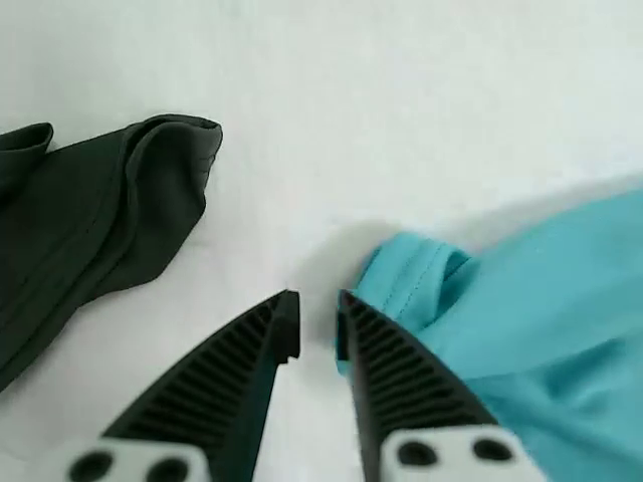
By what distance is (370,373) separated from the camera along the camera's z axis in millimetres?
98

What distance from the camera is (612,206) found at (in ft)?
0.599

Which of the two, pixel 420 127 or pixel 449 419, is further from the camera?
pixel 420 127

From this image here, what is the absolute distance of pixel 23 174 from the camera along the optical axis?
202 mm

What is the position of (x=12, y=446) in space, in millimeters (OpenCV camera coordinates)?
(-158, 105, 232)

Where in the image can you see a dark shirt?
(91, 211)

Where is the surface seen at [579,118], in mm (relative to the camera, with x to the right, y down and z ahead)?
(108, -51, 191)

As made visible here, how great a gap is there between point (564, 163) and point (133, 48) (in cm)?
20.3

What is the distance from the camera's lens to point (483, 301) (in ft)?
0.595

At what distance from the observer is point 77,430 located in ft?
0.739

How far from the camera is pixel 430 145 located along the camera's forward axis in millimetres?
200

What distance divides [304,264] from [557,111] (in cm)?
12.6

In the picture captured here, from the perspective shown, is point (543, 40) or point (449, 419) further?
point (543, 40)

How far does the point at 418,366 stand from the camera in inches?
3.89

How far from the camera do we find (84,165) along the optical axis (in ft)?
0.665

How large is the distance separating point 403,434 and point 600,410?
15.2cm

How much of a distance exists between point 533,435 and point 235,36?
220 millimetres

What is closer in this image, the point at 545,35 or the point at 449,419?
the point at 449,419
